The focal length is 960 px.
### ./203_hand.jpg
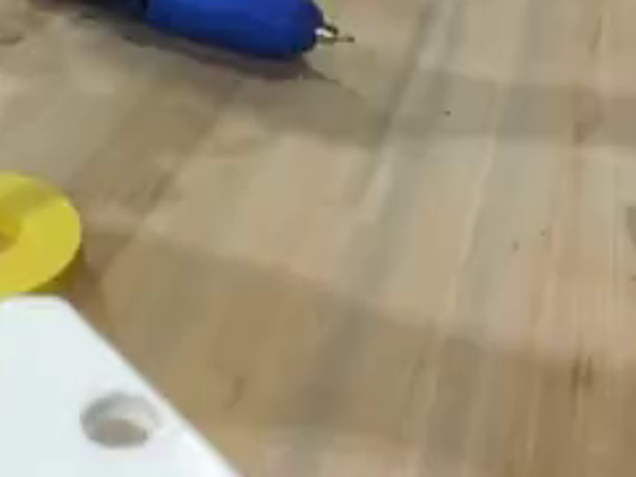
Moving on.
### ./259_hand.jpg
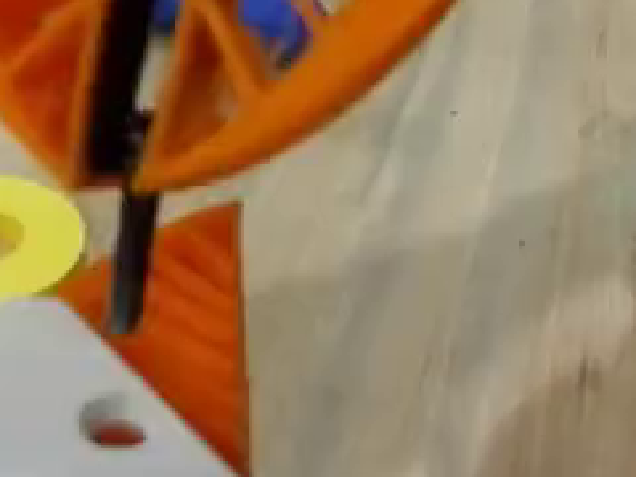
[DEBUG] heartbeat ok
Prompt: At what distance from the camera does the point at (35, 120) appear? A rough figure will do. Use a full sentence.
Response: The distance between the lens and the point at (35, 120) is 5 inches.

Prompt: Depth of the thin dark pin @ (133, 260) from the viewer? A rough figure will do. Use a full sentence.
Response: From where the picture was taken, the thin dark pin @ (133, 260) is about 5 inches away.

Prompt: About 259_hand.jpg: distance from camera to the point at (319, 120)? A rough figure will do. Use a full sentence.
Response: From the lens, the point at (319, 120) is about 5 inches away.

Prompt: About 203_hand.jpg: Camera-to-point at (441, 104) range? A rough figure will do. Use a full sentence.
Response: The point at (441, 104) lies at roughly 23 inches from the camera.

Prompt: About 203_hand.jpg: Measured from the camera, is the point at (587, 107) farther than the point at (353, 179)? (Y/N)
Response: Y

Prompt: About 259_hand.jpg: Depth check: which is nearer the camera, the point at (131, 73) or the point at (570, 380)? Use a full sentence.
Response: Checking the point at (131, 73) against the point at (570, 380), the one with less depth is the point at (131, 73).

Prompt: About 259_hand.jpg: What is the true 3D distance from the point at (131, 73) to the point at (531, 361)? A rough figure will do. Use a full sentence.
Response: The point at (131, 73) and the point at (531, 361) are 12 inches apart.

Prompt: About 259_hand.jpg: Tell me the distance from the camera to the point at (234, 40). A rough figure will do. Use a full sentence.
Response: From the lens, the point at (234, 40) is about 5 inches away.

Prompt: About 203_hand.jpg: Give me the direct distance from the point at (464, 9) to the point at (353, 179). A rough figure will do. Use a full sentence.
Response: The estimated distance from the point at (353, 179) to the point at (464, 9) is 10 inches.

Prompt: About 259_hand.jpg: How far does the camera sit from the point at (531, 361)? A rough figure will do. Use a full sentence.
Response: The point at (531, 361) lies at roughly 16 inches from the camera.

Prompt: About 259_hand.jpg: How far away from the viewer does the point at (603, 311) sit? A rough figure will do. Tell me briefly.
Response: The point at (603, 311) is at a depth of 18 inches.

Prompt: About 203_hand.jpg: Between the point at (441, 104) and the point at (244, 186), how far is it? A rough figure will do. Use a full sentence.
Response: As the crow flies, the point at (244, 186) to the point at (441, 104) is 6 inches.

